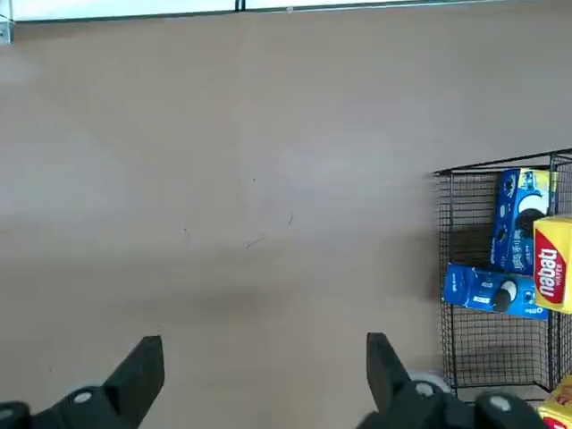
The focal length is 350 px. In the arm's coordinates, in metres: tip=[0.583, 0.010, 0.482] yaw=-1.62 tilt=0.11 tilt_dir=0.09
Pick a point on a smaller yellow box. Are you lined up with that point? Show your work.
Smaller yellow box: at (555, 410)
Going straight down, the gripper lands at: (287, 244)
Offset right in the picture ≈ 0.287 m
Offset up in the picture ≈ -0.155 m
Picture right, in the arm's axes = (cos(yaw), sin(yaw)) = (cos(-1.62), sin(-1.62)) = (-0.049, -0.999)
Picture up, in the arm's axes = (-sin(yaw), cos(yaw)) = (0.999, -0.049)
Move = offset right * picture right + offset up * picture up = 0.287 * (-0.049, -0.999) + (-0.155) * (0.999, -0.049) = (-0.169, -0.279) m
Target = tip + move = (0.583, 0.010) + (-0.169, -0.279) = (0.414, -0.269) m
Distance to move = sqrt((-0.169)^2 + (-0.279)^2) = 0.326 m
Lined up (within 0.02 m)? 0.326 >= 0.02, so no
